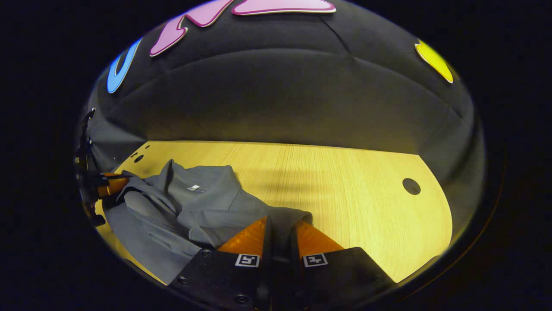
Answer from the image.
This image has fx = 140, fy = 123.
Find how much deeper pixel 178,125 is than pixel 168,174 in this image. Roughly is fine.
0.08 meters

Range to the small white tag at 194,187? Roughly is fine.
0.23 meters

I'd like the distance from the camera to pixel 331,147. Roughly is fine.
0.31 meters

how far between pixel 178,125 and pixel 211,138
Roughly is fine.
0.12 meters

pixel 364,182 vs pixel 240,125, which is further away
pixel 240,125

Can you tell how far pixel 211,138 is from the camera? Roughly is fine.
0.36 meters

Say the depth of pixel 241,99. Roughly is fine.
0.23 meters

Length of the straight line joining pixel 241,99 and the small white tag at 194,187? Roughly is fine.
0.21 meters

